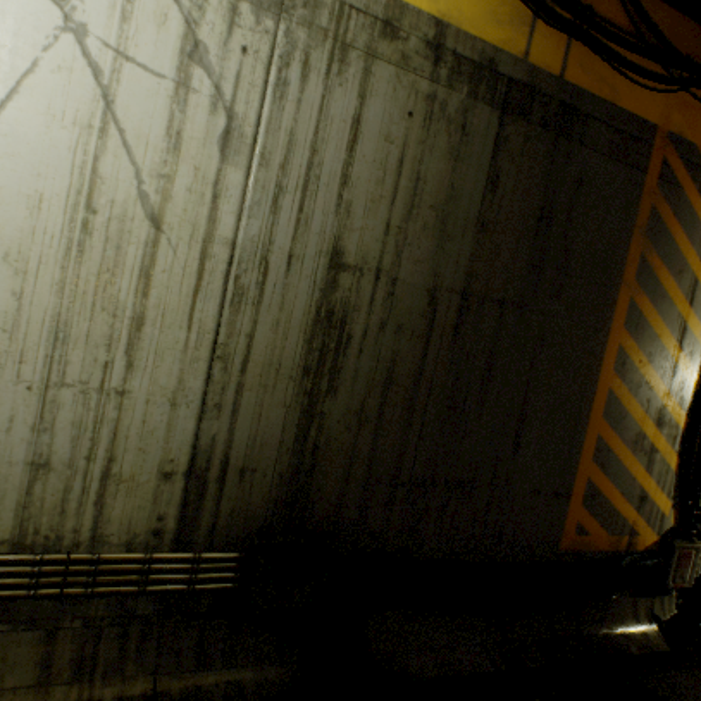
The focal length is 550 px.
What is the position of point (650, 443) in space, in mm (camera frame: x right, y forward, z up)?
(3301, 6203, -1016)

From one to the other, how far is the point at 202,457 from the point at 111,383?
2.81ft

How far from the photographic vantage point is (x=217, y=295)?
12.9 ft

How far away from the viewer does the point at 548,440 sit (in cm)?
554

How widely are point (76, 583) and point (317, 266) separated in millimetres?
2806

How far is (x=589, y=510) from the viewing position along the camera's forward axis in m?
5.97

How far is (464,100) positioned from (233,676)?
4.90 m

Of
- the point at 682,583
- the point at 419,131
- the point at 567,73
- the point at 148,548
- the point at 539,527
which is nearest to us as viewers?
the point at 148,548

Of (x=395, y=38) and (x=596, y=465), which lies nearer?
(x=395, y=38)

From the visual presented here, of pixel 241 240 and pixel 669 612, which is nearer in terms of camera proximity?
pixel 241 240

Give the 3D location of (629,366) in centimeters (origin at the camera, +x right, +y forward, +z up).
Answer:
(293, 586, -15)

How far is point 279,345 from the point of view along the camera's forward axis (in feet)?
13.7

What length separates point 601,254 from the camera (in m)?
5.44

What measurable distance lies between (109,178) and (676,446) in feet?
21.0

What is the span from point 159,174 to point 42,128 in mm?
722

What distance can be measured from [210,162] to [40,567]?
9.75 ft

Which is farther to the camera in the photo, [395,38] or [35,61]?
[395,38]

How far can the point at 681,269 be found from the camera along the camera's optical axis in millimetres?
5958

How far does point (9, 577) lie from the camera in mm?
3664

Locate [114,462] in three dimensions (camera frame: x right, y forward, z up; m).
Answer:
(-1.64, 3.83, -0.77)

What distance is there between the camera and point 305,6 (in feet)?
12.6

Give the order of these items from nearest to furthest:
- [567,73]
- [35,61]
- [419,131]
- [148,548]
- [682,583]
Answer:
[35,61] → [148,548] → [419,131] → [567,73] → [682,583]

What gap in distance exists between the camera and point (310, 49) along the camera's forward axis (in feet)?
12.8
